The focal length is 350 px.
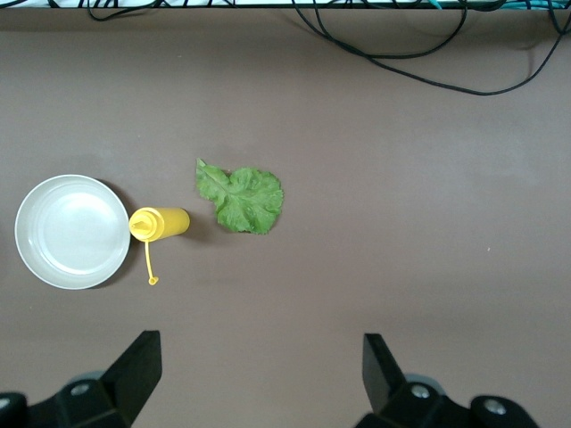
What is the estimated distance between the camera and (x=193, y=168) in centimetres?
60.8

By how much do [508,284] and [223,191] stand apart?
0.533 m

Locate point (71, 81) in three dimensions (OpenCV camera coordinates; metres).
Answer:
(-0.381, -0.237, 0.604)

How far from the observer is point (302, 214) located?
610mm

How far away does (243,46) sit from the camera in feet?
1.973

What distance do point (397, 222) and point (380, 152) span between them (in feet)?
0.414

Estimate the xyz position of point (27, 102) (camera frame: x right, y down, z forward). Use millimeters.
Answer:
(-461, -201, 605)

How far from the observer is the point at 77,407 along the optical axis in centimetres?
9.8

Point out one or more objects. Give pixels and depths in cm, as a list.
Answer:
- lettuce (238, 199): 59.8 cm

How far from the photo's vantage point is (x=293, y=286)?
61.3cm

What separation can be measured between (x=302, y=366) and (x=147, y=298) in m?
0.304

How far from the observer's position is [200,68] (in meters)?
0.602

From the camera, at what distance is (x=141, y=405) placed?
0.131 meters

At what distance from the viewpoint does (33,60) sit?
603 mm

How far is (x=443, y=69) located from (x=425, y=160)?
0.535ft
